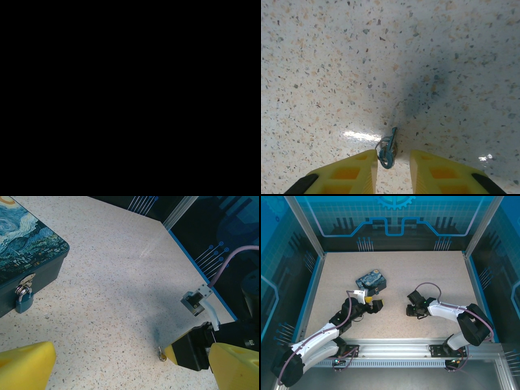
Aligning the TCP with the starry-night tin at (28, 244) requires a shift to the left.
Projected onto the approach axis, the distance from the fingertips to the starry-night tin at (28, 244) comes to 13.9 cm.
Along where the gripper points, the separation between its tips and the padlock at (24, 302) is 10.9 cm.
